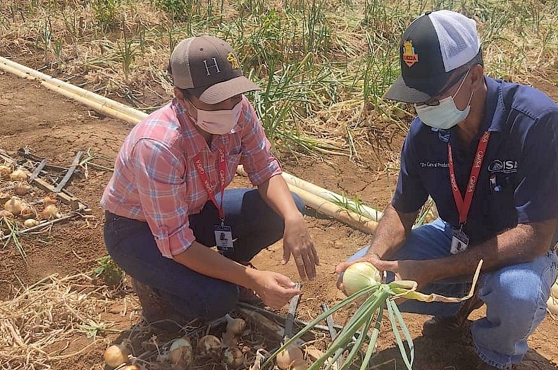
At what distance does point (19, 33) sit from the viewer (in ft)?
17.7

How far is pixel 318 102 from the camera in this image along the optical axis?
3821 mm

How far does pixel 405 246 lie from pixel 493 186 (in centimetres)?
41

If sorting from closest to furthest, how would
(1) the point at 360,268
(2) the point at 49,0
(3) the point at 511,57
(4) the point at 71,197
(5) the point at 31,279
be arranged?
(1) the point at 360,268
(5) the point at 31,279
(4) the point at 71,197
(3) the point at 511,57
(2) the point at 49,0

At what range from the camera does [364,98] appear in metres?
3.62

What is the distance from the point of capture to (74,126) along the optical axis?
3.70m

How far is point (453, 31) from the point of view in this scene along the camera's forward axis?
1.48m

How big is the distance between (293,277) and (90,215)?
3.61 feet

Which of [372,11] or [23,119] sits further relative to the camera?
[372,11]

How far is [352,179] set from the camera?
3.22 meters

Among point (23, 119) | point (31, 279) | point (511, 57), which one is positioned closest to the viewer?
point (31, 279)

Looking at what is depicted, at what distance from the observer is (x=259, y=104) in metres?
3.37

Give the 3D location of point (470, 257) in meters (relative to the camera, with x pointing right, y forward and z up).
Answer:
(0.58, 1.59, -0.22)

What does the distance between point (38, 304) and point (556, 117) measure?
77.5 inches

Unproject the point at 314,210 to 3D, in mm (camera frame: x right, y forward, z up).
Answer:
(189, 2805, -131)

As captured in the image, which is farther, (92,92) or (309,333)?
(92,92)

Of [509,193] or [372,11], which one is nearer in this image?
[509,193]

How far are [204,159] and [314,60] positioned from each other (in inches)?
109

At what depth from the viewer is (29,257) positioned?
250 centimetres

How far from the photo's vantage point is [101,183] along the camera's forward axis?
120 inches

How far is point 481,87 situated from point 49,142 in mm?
2752

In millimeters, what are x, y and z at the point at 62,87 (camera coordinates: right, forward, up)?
(-1631, 4200, 741)

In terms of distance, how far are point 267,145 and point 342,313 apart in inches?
29.7
